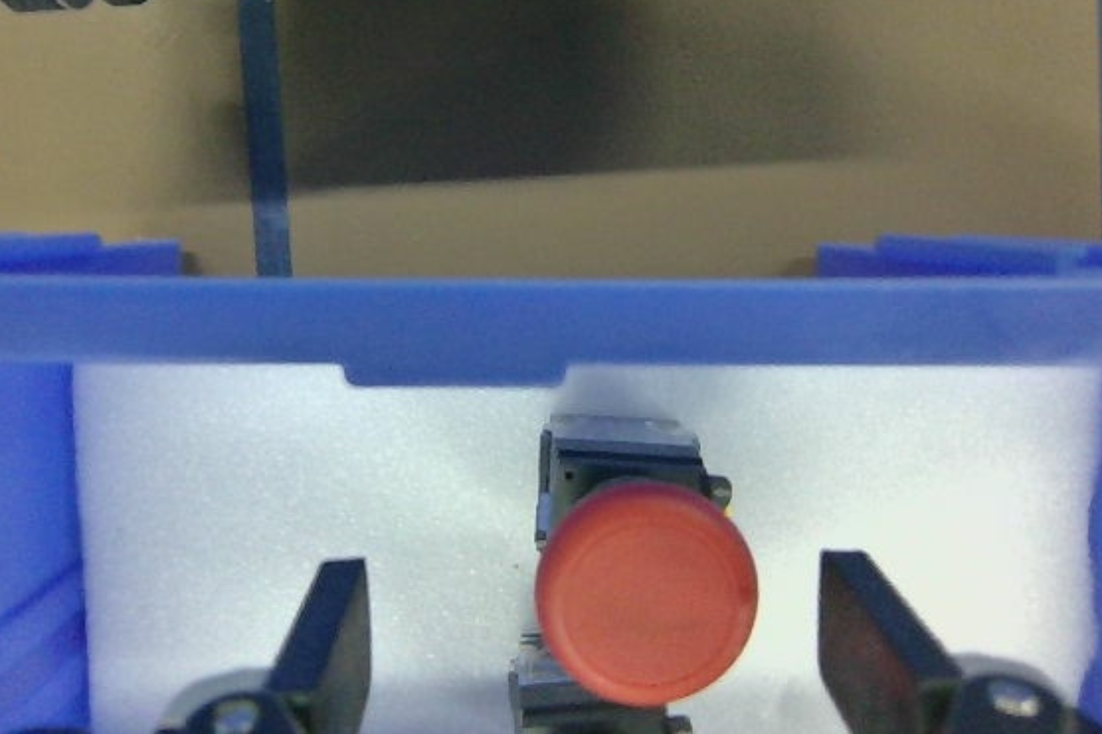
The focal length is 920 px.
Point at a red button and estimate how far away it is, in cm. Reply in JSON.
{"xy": [647, 590], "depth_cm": 17.6}
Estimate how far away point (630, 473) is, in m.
0.21
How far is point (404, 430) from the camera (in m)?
0.24
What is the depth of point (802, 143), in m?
0.26
